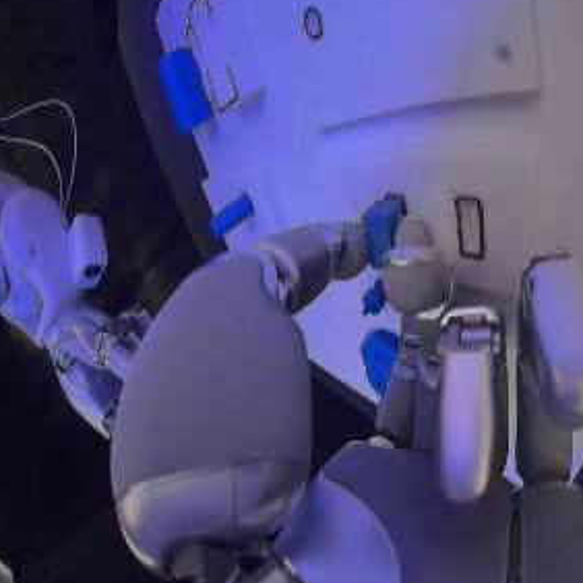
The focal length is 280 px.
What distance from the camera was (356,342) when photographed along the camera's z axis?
0.795ft

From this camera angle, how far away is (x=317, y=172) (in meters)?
0.161

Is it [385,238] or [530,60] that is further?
[385,238]

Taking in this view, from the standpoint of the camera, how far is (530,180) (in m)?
0.070

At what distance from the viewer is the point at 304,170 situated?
0.558ft

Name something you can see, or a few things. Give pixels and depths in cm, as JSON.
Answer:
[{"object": "small blue peg", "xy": [381, 226], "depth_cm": 11.4}]

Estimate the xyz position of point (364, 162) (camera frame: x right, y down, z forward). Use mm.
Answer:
(35, -51, 129)

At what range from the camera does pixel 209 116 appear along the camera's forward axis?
0.800ft

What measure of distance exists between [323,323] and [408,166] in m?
0.179

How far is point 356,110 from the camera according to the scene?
0.374 ft

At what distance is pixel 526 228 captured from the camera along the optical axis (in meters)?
0.078

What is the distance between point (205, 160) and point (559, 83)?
325 millimetres

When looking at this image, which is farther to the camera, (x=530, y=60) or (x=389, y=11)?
(x=389, y=11)

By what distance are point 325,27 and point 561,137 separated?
10.5cm

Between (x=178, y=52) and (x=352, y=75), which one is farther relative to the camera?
(x=178, y=52)

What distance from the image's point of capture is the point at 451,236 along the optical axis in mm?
106

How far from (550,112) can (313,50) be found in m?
0.108

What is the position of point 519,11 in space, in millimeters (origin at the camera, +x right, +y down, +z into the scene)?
(64, -70, 48)
